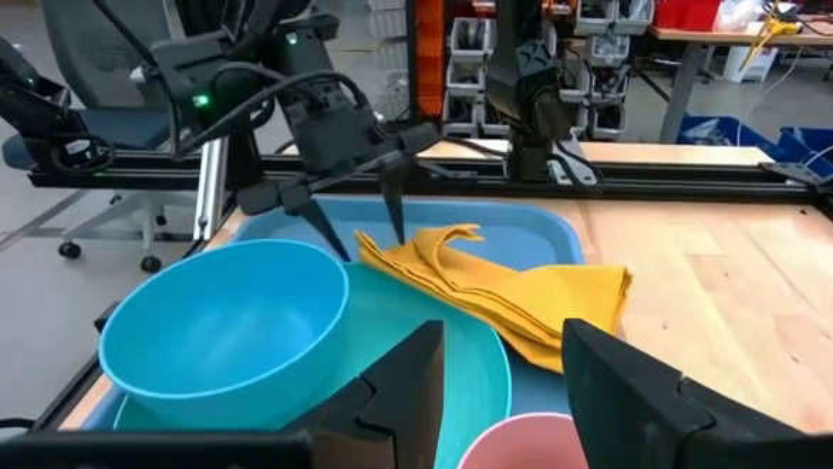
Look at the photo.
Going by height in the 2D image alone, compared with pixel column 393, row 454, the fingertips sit higher.
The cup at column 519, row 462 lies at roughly 222 mm from the camera.
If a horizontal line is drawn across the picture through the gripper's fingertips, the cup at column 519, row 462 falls below it.
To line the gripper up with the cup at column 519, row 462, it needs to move 20 mm to the right.
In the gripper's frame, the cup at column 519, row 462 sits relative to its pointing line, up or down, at 115 mm down.
